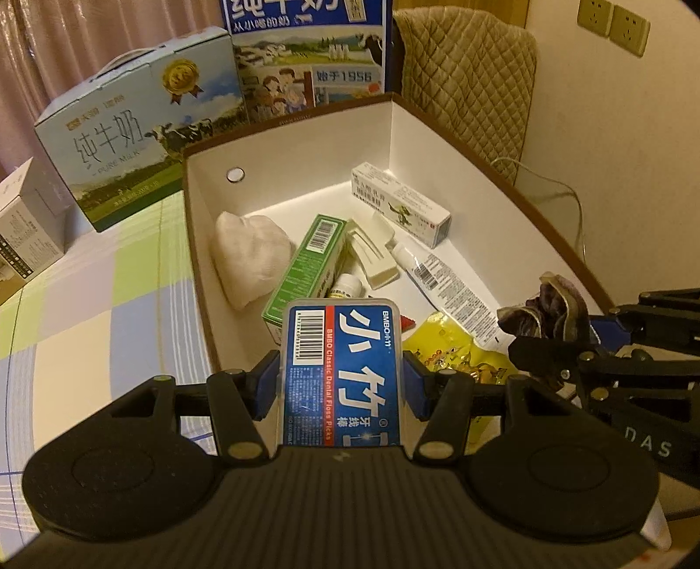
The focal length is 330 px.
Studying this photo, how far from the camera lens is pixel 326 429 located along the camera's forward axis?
119 mm

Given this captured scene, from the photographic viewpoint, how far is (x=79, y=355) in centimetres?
27.8

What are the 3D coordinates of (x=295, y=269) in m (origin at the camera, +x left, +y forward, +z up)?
(0.040, 0.267, 0.008)

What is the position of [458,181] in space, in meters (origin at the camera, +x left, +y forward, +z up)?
(-0.112, 0.298, 0.096)

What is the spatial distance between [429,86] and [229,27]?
1.209 feet

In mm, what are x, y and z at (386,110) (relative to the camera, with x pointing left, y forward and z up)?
(-51, 346, 199)

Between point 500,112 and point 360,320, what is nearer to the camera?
point 360,320

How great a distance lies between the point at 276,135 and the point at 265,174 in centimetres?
5.1

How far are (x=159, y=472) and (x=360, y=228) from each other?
297 millimetres

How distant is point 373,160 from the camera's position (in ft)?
1.316

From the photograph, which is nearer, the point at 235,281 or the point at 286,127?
the point at 235,281

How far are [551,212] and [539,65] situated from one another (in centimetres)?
39.6

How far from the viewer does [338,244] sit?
11.42 inches

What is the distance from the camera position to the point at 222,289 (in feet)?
0.887

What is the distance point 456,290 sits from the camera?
11.82 inches

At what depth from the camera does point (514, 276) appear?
26.7 centimetres

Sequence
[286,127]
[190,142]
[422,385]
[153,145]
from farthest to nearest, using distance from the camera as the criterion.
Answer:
[190,142] > [153,145] > [286,127] > [422,385]

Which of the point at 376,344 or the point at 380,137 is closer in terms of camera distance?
the point at 376,344

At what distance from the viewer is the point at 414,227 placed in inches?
13.54

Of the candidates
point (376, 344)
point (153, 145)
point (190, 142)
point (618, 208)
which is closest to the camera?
point (376, 344)

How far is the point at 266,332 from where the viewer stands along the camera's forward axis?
290mm

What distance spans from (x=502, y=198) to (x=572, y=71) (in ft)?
1.974

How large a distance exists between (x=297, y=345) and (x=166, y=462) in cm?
8.9
